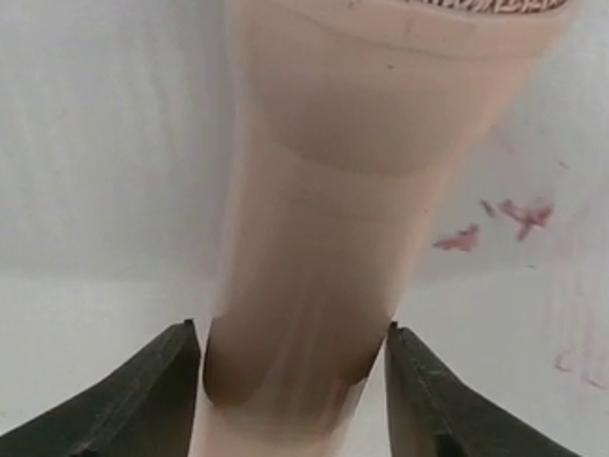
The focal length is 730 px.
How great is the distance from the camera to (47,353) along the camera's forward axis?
182 millimetres

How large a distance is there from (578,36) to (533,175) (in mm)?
29

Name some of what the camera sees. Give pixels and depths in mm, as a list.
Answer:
- peach microphone (364, 169): 112 mm

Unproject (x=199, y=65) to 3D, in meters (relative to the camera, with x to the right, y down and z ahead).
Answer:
(-0.020, -0.030, 0.137)

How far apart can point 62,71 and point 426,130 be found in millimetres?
73

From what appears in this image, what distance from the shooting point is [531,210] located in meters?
0.150

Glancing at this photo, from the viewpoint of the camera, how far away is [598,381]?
17.7 cm

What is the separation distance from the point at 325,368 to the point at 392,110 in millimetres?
55

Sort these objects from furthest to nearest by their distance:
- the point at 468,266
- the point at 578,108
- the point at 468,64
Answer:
the point at 468,266 > the point at 578,108 > the point at 468,64

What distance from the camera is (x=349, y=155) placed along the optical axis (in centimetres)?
11.0

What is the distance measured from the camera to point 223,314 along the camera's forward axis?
5.49 inches

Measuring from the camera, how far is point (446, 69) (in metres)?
0.102

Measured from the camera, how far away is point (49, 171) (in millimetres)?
152

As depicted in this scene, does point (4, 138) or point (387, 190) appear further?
point (4, 138)

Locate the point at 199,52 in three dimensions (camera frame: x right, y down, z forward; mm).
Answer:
(-19, -32, 136)

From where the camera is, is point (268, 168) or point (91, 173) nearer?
point (268, 168)

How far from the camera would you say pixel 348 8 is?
96mm

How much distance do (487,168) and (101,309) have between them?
0.094 metres
